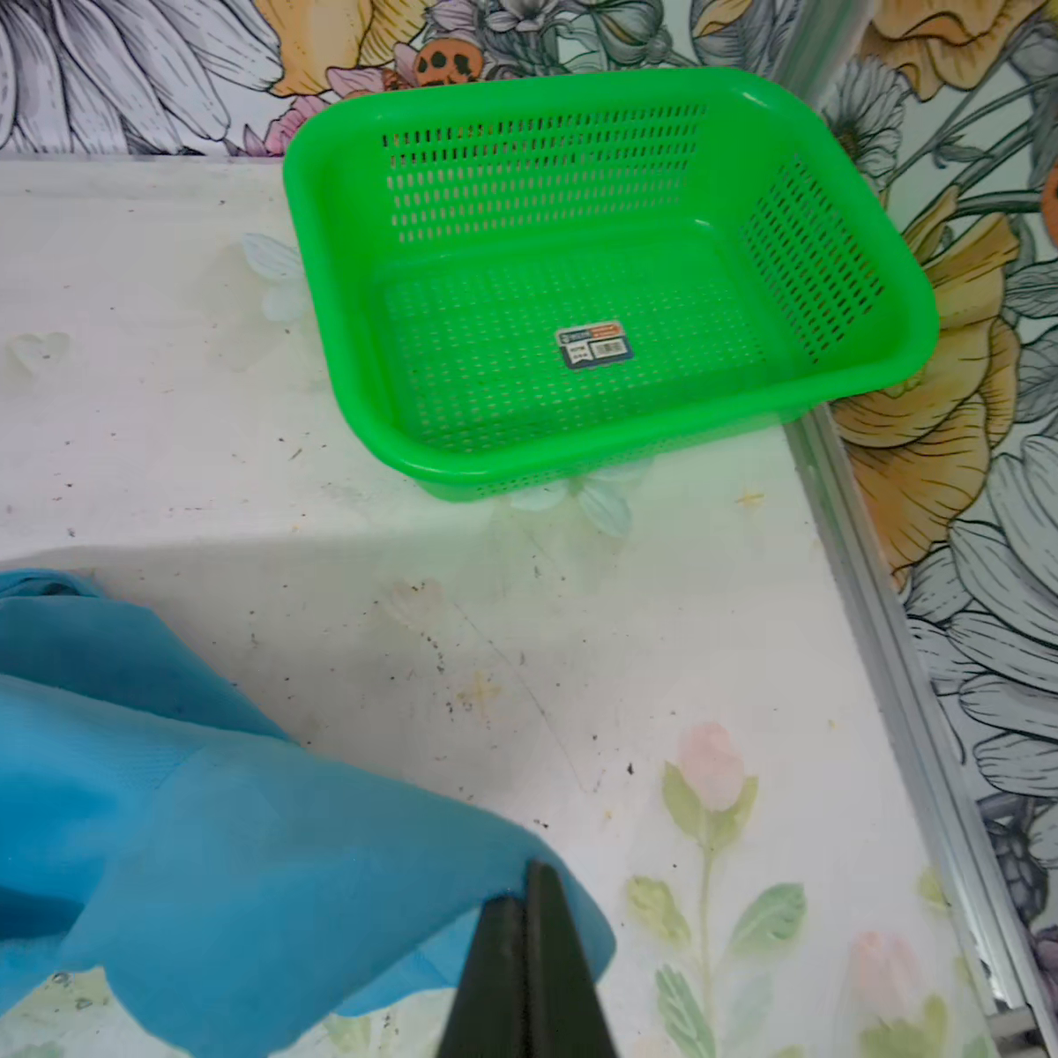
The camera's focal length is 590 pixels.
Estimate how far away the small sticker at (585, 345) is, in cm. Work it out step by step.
Real size ~ 5.4 cm
Endpoints: (560, 350), (627, 338)
Size in pixels = sqrt((627 - 560)**2 + (350 - 338)**2) = 68 px
Distance from the camera = focal length * real size / size in pixels = 590 * 5.4 / 68 = 46.9 cm
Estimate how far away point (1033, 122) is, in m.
0.34
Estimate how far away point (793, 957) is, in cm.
31.8
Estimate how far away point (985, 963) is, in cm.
34.9
